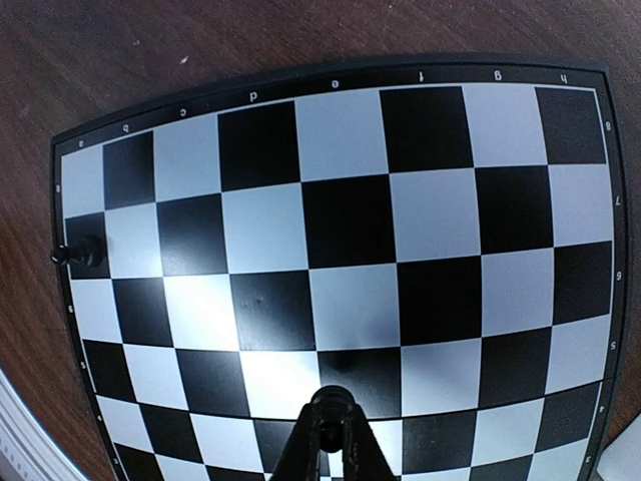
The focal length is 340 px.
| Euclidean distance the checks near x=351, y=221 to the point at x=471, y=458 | 116 mm |
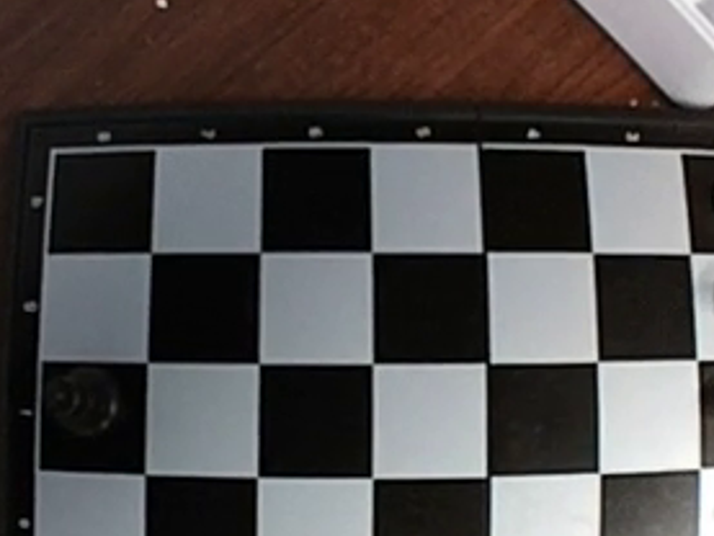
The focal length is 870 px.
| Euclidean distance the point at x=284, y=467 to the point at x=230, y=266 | 59 mm |
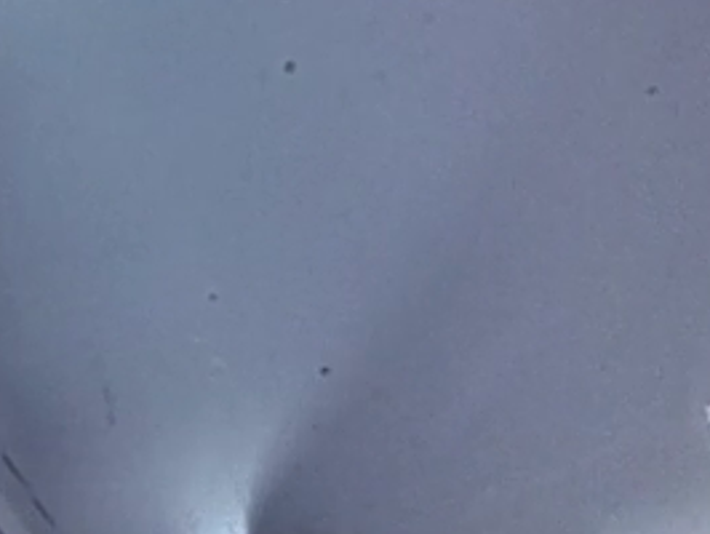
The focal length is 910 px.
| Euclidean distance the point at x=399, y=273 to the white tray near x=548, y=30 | 26 mm |
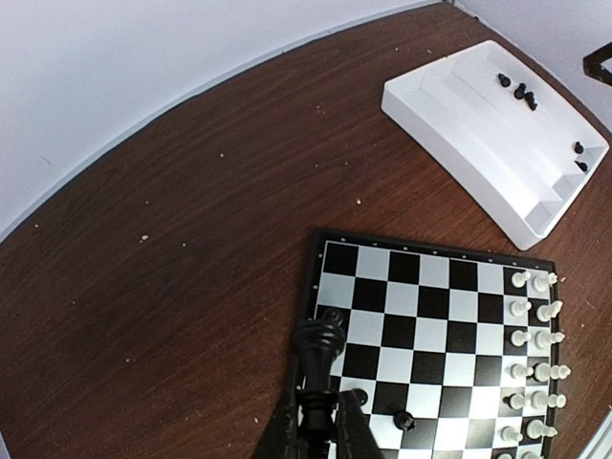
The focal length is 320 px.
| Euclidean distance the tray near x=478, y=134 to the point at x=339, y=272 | 279 mm |
